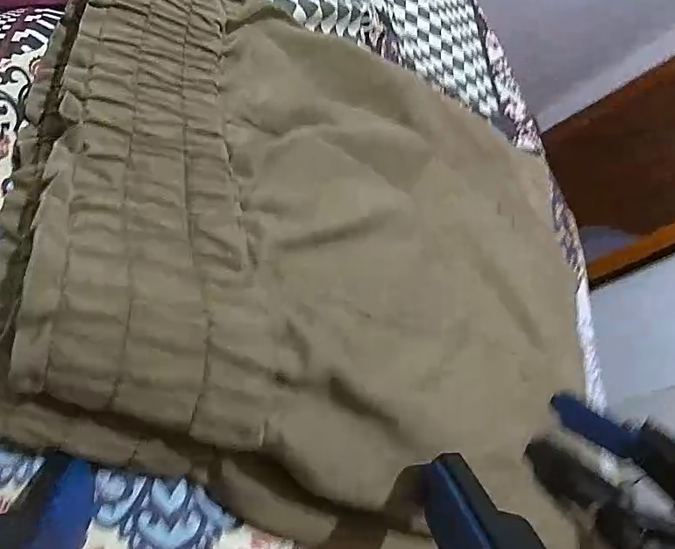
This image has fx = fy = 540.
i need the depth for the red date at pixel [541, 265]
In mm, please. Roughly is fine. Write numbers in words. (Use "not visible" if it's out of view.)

not visible

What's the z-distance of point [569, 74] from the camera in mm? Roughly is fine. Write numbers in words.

Two thousand one hundred seventy-two millimetres.

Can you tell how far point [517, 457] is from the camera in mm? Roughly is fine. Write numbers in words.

One hundred ninety-five millimetres.

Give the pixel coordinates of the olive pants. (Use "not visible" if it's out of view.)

[303, 249]

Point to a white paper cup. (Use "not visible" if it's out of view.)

not visible

